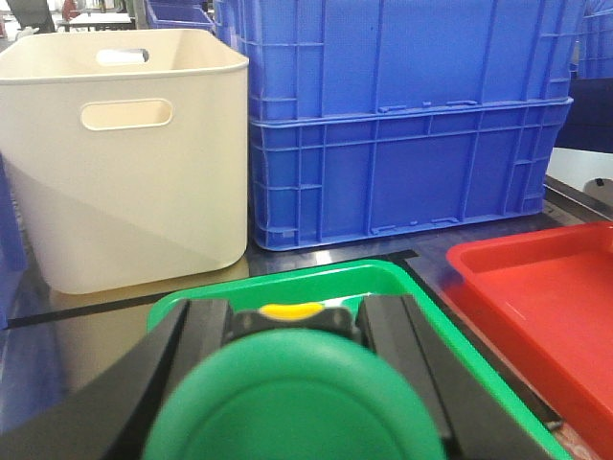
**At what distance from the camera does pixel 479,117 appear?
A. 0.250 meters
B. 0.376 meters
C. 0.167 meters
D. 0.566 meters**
D

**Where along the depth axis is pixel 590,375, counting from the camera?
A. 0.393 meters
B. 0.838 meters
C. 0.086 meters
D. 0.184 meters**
A

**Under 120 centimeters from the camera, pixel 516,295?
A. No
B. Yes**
B

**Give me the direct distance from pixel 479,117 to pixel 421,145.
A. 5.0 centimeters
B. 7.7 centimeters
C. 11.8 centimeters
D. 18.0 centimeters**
B

